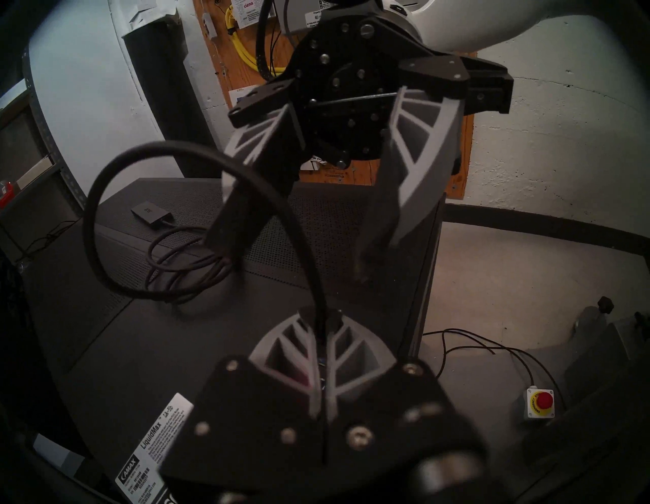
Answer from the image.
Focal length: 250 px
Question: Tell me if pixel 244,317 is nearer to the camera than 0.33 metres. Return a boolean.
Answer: true

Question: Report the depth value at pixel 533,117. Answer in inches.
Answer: approximately 29.5 inches

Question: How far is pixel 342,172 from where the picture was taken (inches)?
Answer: approximately 50.3 inches

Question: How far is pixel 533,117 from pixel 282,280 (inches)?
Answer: approximately 43.3 inches

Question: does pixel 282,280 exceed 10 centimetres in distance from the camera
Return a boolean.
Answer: true

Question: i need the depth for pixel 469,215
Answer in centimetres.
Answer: approximately 113.8 centimetres

